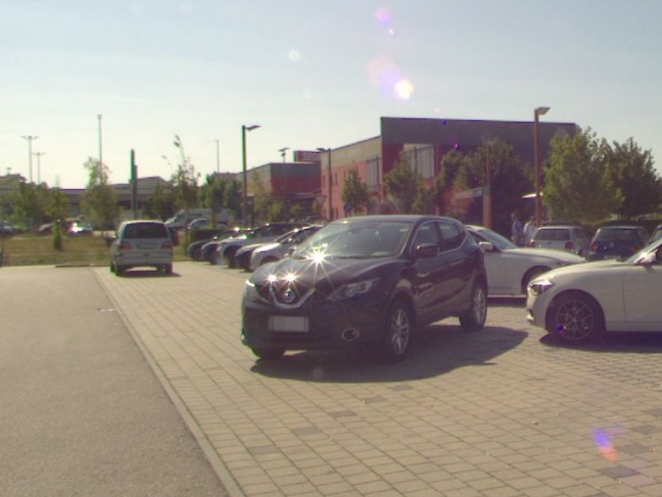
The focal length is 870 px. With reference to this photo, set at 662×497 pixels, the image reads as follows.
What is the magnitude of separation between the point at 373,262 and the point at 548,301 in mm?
2345

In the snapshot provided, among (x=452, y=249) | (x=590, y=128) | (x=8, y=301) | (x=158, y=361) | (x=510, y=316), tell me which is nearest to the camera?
(x=158, y=361)

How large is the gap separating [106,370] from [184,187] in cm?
3984

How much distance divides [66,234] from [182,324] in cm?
7045

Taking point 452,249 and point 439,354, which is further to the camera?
point 452,249

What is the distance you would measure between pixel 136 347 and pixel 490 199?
3205cm

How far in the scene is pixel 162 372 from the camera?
9.65m

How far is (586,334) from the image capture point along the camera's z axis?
33.5 ft

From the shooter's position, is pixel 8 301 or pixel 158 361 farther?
pixel 8 301

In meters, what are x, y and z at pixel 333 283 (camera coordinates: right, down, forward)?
(0.06, 0.35, 9.25)

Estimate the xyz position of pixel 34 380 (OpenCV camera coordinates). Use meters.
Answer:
(-2.82, 1.23, 9.21)

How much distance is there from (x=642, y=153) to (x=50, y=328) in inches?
1954

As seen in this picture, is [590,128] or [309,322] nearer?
[309,322]

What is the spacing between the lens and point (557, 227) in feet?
90.8

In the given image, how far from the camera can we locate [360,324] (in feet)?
30.1

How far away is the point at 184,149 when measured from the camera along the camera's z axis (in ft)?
160

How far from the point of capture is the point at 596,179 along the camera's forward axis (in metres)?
32.7

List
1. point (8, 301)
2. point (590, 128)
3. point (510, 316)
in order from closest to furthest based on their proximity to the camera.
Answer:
point (510, 316) → point (8, 301) → point (590, 128)

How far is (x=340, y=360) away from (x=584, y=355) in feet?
9.08

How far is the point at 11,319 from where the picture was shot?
1516 centimetres

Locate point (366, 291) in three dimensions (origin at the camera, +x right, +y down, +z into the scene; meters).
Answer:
(0.40, 0.43, 9.25)

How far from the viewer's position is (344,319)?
30.0ft

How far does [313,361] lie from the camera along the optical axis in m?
10.1
